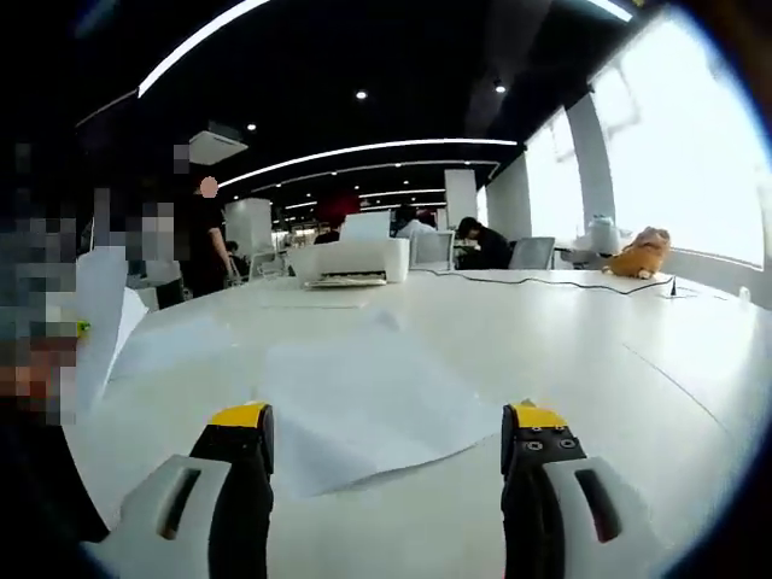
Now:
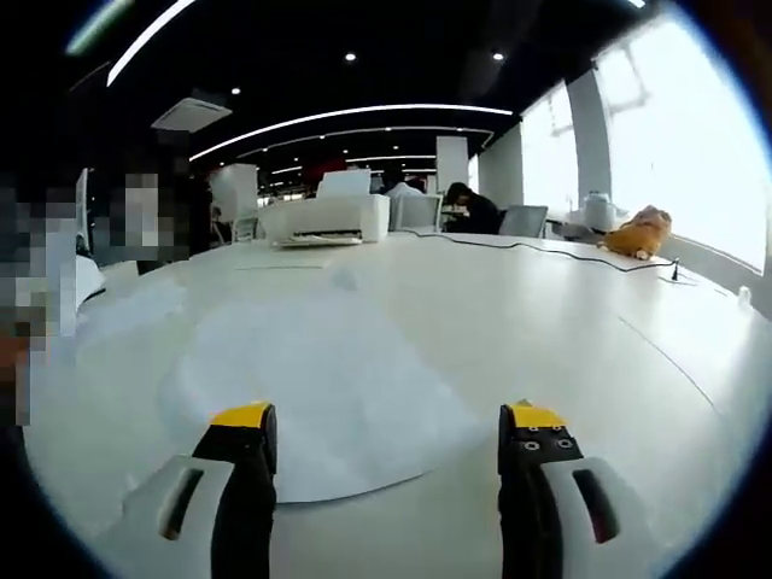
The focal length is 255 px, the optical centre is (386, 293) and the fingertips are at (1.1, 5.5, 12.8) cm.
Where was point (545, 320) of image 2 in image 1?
[555, 350]
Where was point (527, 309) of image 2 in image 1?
[538, 341]
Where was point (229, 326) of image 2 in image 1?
[283, 360]
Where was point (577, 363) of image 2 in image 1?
[587, 389]
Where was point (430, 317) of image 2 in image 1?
[452, 350]
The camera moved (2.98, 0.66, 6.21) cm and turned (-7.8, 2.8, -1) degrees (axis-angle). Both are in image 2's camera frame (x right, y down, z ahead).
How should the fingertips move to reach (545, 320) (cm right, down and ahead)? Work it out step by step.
Match in image 1: (555, 350)
Lens distortion: too large to triangulate
Depth ~ 22.8 cm
Right of the camera ~ 16.7 cm
Down from the camera ~ 2.8 cm
From the fingertips = (right, down, depth) - fingertips = (16.7, 2.8, 22.8) - (1.1, 5.5, 12.8) = (15.6, -2.7, 10.0) cm
Is that point where the fingertips would close? no
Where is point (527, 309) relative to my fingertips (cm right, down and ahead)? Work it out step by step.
Match in image 1: (538, 341)
Lens distortion: too large to triangulate
Depth ~ 25.7 cm
Right of the camera ~ 16.0 cm
Down from the camera ~ 1.8 cm
From the fingertips = (right, down, depth) - fingertips = (16.0, 1.8, 25.7) - (1.1, 5.5, 12.8) = (14.9, -3.7, 12.9) cm
Is that point where the fingertips would close? no
